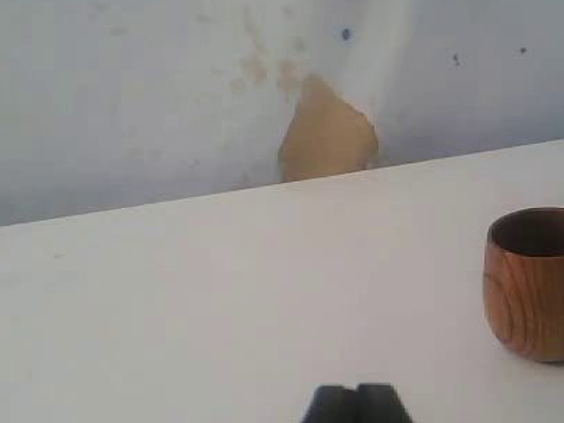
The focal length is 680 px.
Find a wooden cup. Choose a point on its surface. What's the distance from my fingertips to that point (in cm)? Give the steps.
Where the fingertips would meet: pixel (351, 422), depth ≈ 12.0 cm
Wooden cup: pixel (547, 274), depth ≈ 37.6 cm
Ahead = object depth - fingertip depth = 37.6 - 12.0 = 25.6 cm
Right of the fingertips ≈ 11.0 cm
Down from the fingertips ≈ -1.3 cm
Distance = √(ahead² + right² + down²) = √(25.6² + 11.0² + (-1.3)²) = 27.9 cm
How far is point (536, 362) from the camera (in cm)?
41.7
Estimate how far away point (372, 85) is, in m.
0.727
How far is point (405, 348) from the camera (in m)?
0.448
